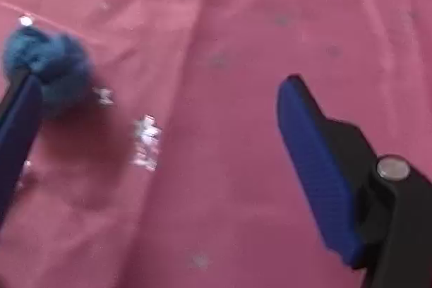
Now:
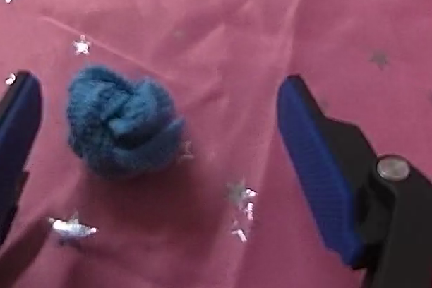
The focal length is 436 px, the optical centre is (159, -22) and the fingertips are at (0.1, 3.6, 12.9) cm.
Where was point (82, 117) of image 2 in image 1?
[11, 61]
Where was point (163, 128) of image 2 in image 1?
[71, 69]
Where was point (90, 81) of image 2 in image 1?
[20, 36]
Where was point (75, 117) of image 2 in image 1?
[6, 62]
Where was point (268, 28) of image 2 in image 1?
out of view
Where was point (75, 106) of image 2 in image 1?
[6, 53]
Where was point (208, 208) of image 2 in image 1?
[117, 141]
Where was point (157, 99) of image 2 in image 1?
[67, 45]
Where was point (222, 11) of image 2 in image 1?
out of view
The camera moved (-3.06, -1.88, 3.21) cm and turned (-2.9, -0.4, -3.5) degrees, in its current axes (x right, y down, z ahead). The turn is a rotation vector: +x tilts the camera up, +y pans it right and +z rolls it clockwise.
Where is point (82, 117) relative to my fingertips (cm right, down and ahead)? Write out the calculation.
Same point in image 1: (11, 61)
Lens distortion: significant, but it mostly cancels in the depth
With the camera's turn undone = (11, 61) rotated by (2.9, 0.4, 3.5) degrees = (11, 29)
Parallax in y = 29 − 117 = -88 px
Pixels from centre = 29 − (-22) = 51 px
Depth = (focal length × move down − pixels from centre × move ahead) ÷ parallax = (436 × (-1.88) − 51 × 3.21) ÷ (-88) = (-819.68 − 163.71) ÷ (-88) = -983.39 ÷ (-88) = 11.2 cm
Right of the camera ≈ -2.1 cm
Down from the camera ≈ 3.7 cm
Offset = (right, down, depth) − fingertips = (-2.1, 3.7, 11.2) − (0.1, 3.6, 12.9) = (-2.2, 0.1, -1.7) cm
Is that point where the fingertips would close? maybe
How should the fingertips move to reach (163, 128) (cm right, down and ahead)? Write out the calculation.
Same point in image 1: (71, 69)
Lens distortion: small
With the camera's turn undone = (71, 69) rotated by (2.9, 0.4, 3.5) degrees = (70, 41)
Parallax in x = 70 − 163 = -93 px
Pixels from centre = 70 − 159 = -89 px
Depth = (focal length × move right − pixels from centre × move ahead) ÷ parallax = (436 × (-3.06) − (-89) × 3.21) ÷ (-93) = (-1334.16 − (-285.69)) ÷ (-93) = -1048.47 ÷ (-93) = 11.3 cm
Right of the camera = (x − centre x) × depth ÷ focal length = (163 − 159) × 11.3 ÷ 436 = 0.1 cm
Down from the camera = (y − centre y) × depth ÷ focal length = (128 − (-22)) × 11.3 ÷ 436 = 3.9 cm
Offset = (right, down, depth) − fingertips = (0.1, 3.9, 11.3) − (0.1, 3.6, 12.9) = (0.0, 0.3, -1.6) cm
Is that point where the fingertips would close? yes
